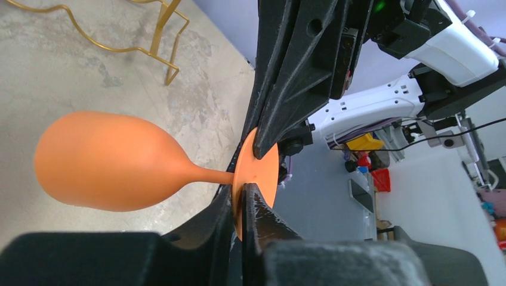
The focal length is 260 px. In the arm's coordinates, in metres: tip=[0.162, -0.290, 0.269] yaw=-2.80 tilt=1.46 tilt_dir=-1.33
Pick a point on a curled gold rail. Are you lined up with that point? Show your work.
Curled gold rail: pixel (166, 13)
Going straight down, the gripper lands at: (104, 254)
Error right in the picture ≈ -0.042 m (measured parallel to the ground, though from here the point appears right of the landing spot)
Error up in the picture ≈ 0.372 m
Picture right, in the arm's axes = (cos(yaw), sin(yaw)) = (cos(-2.80), sin(-2.80)) = (-0.942, -0.335)
Picture up, in the arm's axes = (-sin(yaw), cos(yaw)) = (0.335, -0.942)
Move = error right × picture right + error up × picture up = -0.042 × (-0.942, -0.335) + 0.372 × (0.335, -0.942) = (0.164, -0.336) m
Target = tip + move = (0.162, -0.290) + (0.164, -0.336) = (0.326, -0.626) m
Distance to move = √(0.164² + (-0.336)²) = 0.374 m
Lined up (within 0.02 m)? 0.374 ≥ 0.02, so no
